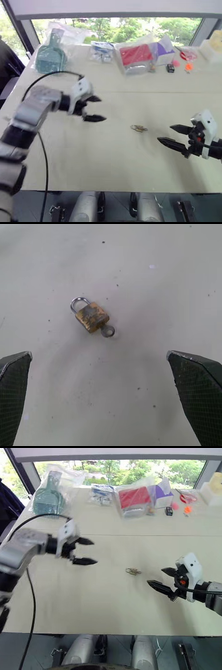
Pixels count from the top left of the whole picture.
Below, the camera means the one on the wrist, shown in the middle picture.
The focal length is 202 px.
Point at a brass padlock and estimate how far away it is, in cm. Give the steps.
Location: (91, 315)
Endpoints: (83, 326), (102, 309)
Size in the image = √((102 - 83)² + (326 - 309)²) = 25 px
True size ≈ 2.3 cm
Distance = focal length · true size / size in the image = 202 · 2.3 / 25 = 18.6 cm
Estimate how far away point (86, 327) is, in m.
0.176
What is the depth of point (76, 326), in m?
0.187
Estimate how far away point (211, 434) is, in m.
0.068
